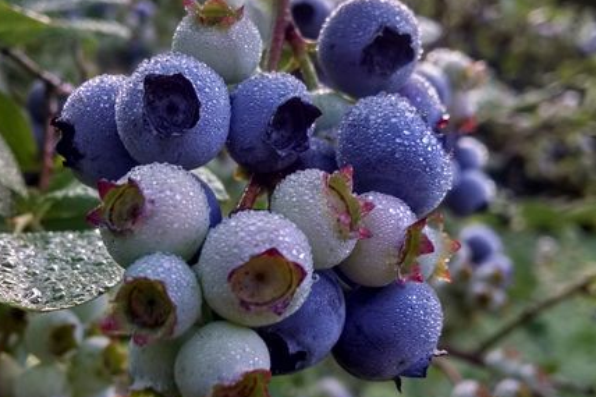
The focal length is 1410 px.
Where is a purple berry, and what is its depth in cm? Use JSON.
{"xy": [369, 45], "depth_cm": 18.4}
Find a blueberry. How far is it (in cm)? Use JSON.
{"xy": [394, 152], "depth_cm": 16.6}
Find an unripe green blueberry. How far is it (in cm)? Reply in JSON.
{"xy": [152, 213], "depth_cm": 15.2}
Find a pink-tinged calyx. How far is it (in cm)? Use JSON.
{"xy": [266, 282], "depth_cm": 15.2}
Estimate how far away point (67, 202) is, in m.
0.218
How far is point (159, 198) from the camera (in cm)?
15.3
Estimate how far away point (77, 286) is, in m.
0.162
